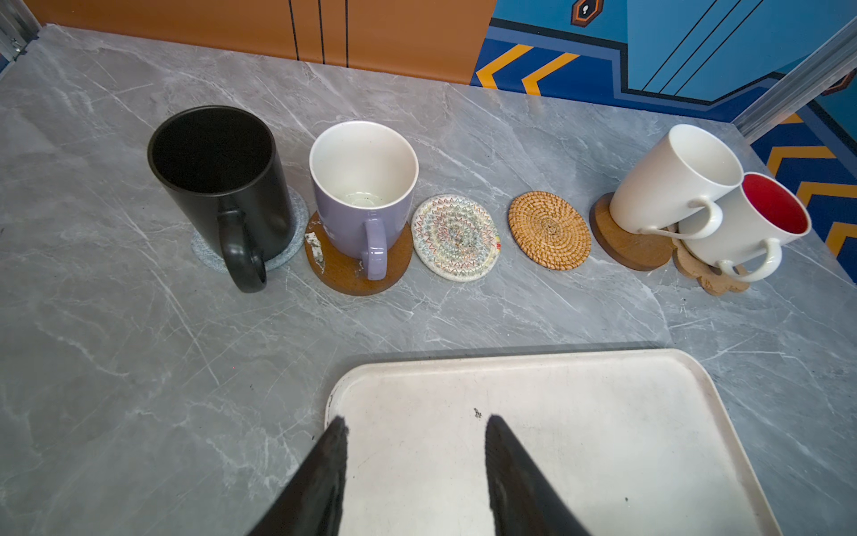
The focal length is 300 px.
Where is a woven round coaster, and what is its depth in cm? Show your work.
Location: (549, 228)
Edges: (516, 198), (582, 263)
Apparent span = sqrt((582 - 516)**2 + (263 - 198)**2) = 93 px
Physical span ~ 10.8 cm
Distance from the camera = focal length * physical span / apparent span = 300 * 10.8 / 93 = 34.8 cm
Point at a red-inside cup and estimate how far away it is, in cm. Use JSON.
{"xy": [772, 199], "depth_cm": 36.5}
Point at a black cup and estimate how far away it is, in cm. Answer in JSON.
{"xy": [215, 166], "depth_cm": 26.5}
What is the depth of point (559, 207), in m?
0.392
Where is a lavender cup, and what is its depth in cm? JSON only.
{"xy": [364, 166], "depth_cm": 29.3}
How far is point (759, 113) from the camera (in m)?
0.589
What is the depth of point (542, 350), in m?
0.304
